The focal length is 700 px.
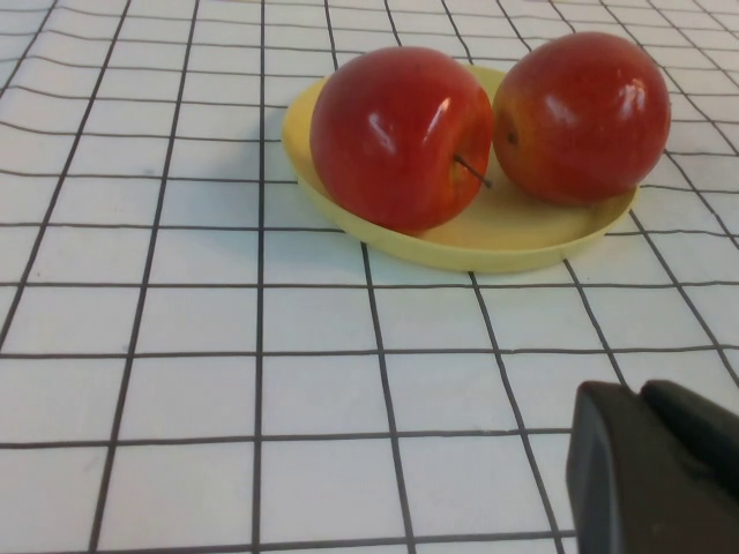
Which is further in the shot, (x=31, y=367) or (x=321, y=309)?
(x=321, y=309)

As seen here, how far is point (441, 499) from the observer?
0.235 meters

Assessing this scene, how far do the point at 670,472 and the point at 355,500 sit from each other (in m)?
0.160

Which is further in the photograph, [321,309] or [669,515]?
[321,309]

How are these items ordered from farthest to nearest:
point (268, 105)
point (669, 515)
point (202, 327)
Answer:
point (268, 105) > point (202, 327) > point (669, 515)

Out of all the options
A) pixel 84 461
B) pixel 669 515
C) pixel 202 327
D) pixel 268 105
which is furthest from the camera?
pixel 268 105

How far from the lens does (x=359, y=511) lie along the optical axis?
9.01 inches

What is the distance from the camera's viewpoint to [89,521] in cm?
21.8

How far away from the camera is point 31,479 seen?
227mm

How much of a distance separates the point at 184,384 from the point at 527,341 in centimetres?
14.1

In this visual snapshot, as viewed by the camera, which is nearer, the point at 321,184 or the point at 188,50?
the point at 321,184

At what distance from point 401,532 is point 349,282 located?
0.120 m

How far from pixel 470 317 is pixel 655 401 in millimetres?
198

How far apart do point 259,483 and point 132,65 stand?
1.029 ft

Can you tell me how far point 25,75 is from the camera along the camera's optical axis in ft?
1.370

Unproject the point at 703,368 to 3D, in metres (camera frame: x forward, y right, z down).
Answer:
(0.291, 0.140, 0.034)

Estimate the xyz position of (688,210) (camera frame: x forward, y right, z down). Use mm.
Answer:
(379, 174, -41)

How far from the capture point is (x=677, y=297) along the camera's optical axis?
1.064ft

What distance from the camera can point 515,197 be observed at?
36.8 cm

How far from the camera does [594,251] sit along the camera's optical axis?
13.57 inches

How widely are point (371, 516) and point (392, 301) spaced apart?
10.3 centimetres

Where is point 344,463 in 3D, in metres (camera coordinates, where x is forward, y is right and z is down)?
(0.242, -0.007, 0.061)

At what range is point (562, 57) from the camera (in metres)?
0.319
